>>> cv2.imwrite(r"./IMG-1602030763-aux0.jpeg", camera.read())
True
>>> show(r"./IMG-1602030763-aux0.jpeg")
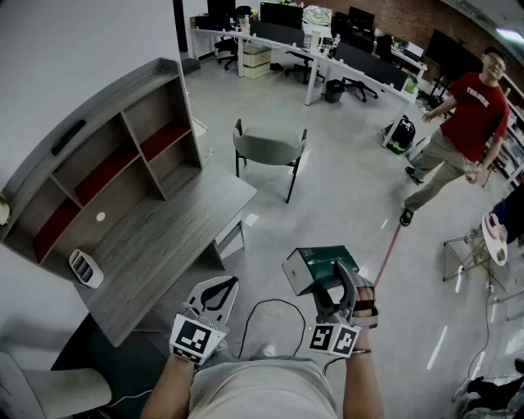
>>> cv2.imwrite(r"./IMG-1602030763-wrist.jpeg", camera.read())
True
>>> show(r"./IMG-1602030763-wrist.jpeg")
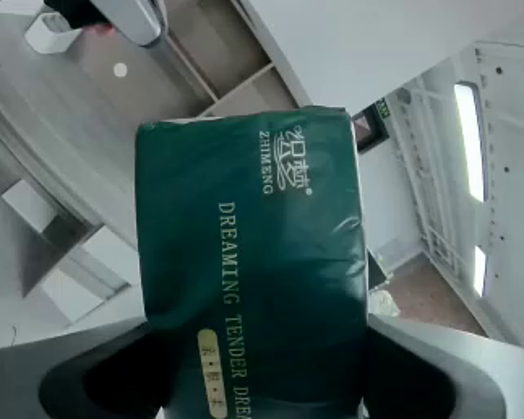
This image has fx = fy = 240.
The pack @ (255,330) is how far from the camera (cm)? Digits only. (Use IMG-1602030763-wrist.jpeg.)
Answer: 8.6
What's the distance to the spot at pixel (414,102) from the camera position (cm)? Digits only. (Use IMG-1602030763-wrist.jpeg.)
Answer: 261.6
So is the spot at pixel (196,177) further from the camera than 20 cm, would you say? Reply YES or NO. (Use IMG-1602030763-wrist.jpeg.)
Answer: NO
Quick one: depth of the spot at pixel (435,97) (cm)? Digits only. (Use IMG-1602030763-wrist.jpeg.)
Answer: 220.0
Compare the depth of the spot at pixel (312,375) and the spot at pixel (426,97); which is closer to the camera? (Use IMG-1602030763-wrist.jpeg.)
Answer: spot at pixel (312,375)
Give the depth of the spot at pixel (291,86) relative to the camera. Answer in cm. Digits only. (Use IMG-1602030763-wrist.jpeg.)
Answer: 75.1
